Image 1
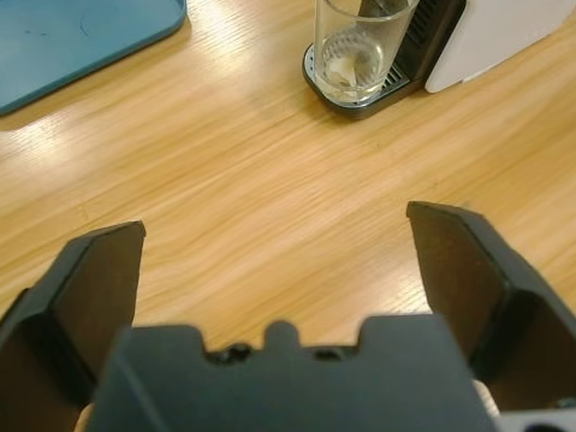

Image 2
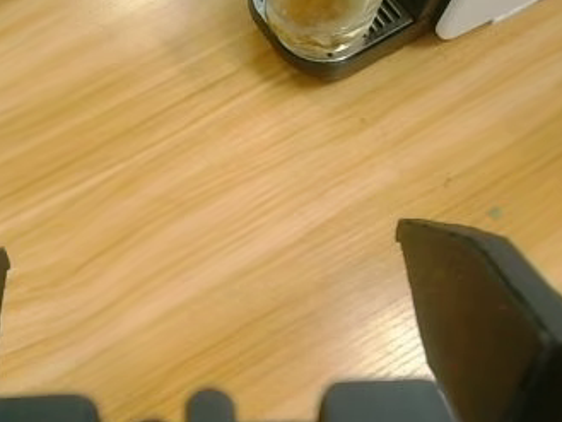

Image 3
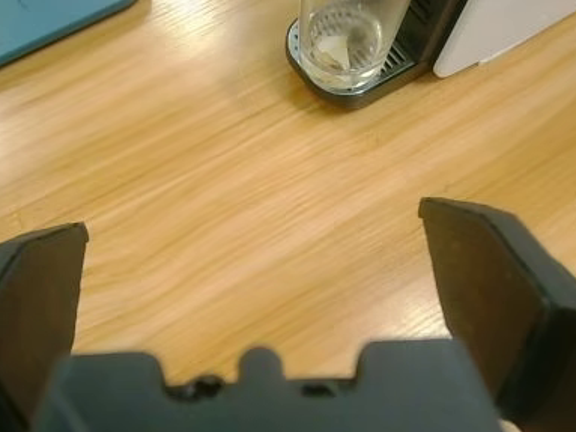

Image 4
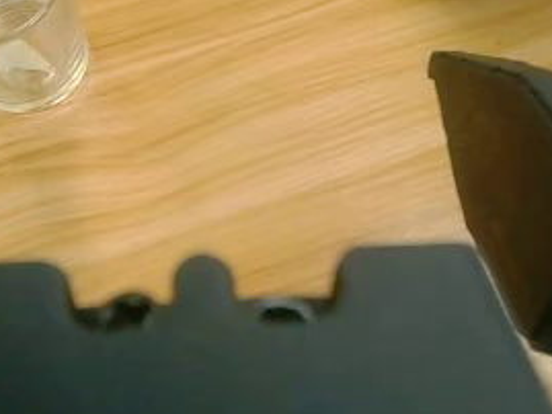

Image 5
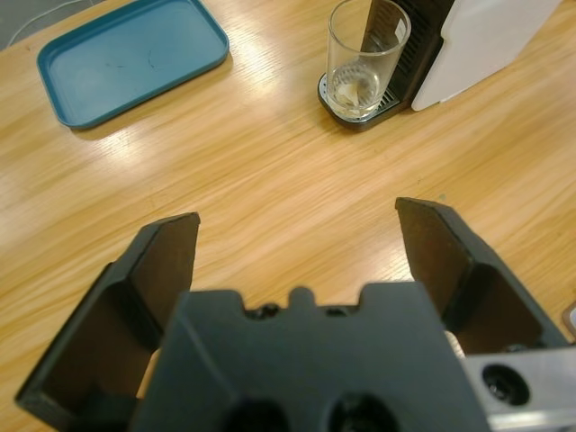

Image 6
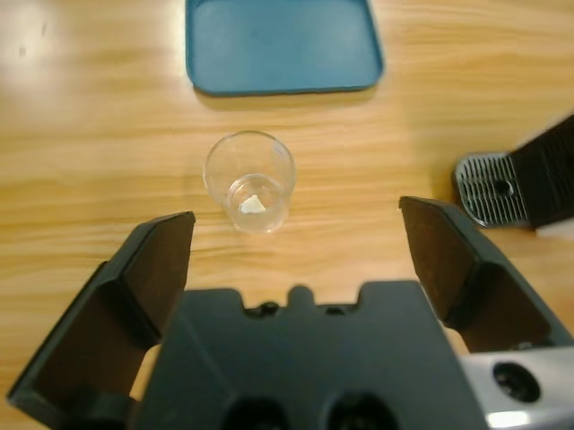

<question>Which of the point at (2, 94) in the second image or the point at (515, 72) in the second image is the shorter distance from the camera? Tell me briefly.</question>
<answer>The point at (2, 94) in the second image, it seems.</answer>
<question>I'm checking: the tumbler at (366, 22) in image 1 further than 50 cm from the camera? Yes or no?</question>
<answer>No</answer>
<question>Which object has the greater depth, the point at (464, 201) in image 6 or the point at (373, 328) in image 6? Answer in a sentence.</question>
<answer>The more distant is the point at (464, 201) in image 6.</answer>
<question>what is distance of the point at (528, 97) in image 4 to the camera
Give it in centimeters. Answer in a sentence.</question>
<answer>The point at (528, 97) in image 4 sits about 9.3 cm away.</answer>
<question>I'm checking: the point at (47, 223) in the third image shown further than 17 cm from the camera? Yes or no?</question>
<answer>Yes</answer>
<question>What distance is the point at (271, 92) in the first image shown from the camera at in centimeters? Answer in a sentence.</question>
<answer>It's roughly 35.7 cm from the lens.</answer>
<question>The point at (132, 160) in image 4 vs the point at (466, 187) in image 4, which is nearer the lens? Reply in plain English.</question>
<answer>The point at (466, 187) in image 4, by the look of it.</answer>
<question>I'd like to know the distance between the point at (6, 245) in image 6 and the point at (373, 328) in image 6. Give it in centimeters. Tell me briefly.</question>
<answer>Best guess: 36.7 cm.</answer>
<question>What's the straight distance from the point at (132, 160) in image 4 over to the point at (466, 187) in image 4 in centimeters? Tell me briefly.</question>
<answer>About 21.3 cm, straight-line.</answer>
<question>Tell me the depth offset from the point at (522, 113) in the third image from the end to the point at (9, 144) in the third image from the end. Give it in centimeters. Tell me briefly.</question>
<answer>19.4 cm, approximately.</answer>
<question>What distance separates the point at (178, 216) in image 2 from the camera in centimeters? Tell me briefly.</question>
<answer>About 29.0 cm.</answer>
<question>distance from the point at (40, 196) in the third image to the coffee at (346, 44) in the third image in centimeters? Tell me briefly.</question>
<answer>Looks like 23.6 cm.</answer>
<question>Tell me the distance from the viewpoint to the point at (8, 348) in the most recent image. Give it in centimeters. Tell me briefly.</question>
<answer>Approximately 23.7 cm.</answer>
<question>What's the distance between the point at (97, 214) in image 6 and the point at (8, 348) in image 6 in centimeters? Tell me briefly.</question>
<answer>approx 14.7 cm</answer>
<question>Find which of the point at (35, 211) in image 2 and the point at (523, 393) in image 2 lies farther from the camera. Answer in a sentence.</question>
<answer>It's the point at (35, 211) in image 2.</answer>
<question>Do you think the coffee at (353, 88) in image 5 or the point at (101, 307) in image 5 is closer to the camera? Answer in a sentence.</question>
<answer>The point at (101, 307) in image 5 sits closer.</answer>
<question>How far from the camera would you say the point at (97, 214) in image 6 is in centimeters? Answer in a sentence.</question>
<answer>The depth is 27.2 cm.</answer>
